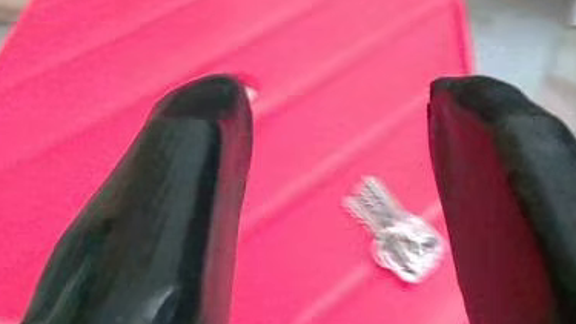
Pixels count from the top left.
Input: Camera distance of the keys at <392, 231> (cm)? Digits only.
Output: 23.4
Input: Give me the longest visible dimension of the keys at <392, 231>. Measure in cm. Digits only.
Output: 4.2
